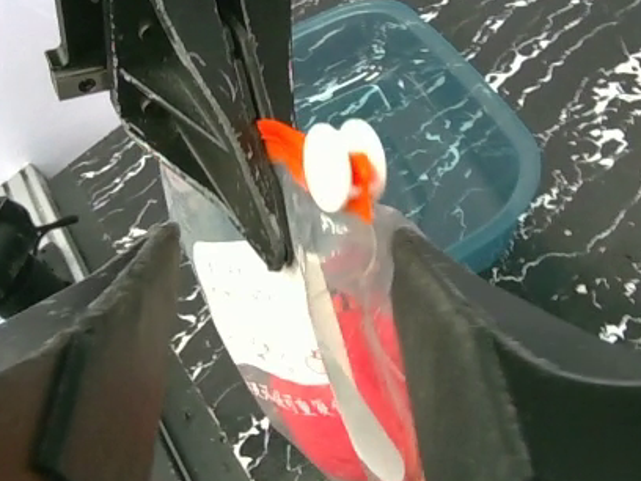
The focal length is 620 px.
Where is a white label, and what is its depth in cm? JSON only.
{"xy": [260, 315], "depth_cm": 19.8}
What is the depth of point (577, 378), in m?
0.055
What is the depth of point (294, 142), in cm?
16.3
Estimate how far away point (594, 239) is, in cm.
44.3
